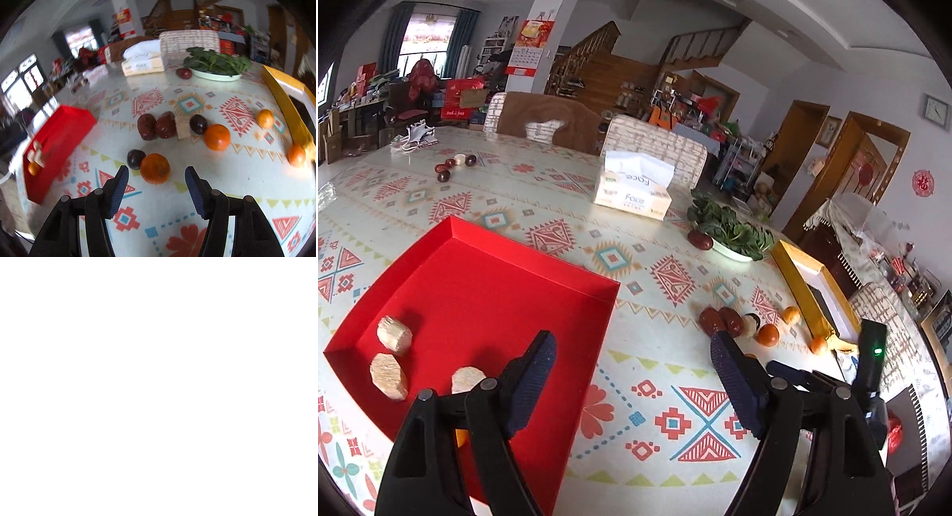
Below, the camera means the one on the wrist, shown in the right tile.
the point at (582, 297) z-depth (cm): 26.8
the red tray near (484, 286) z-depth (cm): 22.9
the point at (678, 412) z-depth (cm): 20.4
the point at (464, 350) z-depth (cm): 17.1
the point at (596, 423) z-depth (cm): 17.4
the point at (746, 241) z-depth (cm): 43.7
